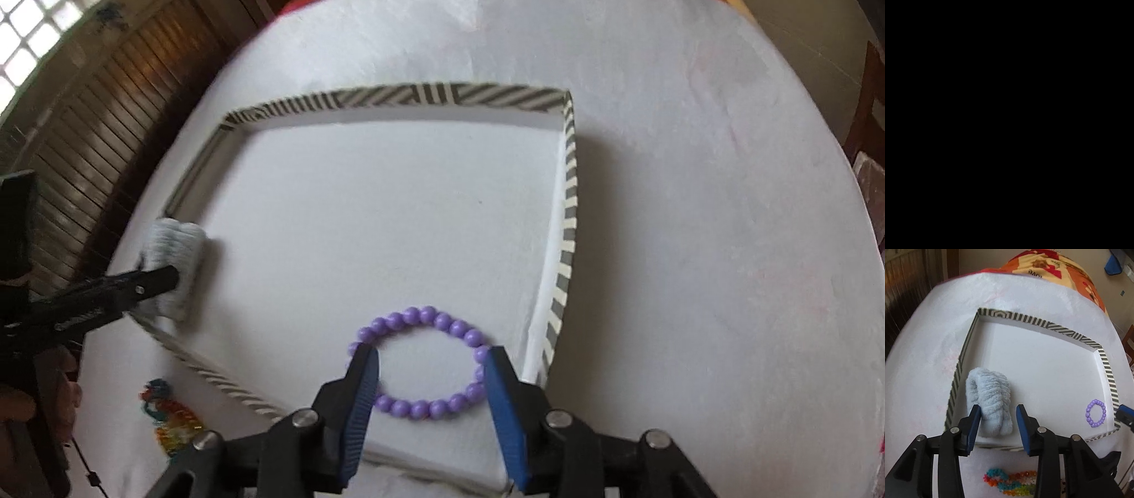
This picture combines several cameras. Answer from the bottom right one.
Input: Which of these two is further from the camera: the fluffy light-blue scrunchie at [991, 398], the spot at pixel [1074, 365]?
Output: The spot at pixel [1074, 365]
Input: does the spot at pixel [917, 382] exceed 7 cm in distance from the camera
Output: Yes
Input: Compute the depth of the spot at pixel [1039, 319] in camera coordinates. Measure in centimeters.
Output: 21.7 cm
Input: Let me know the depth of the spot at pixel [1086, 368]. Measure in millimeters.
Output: 236 mm
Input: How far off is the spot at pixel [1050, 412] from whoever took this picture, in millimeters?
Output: 171 mm
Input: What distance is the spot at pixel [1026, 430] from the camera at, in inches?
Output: 3.1 in
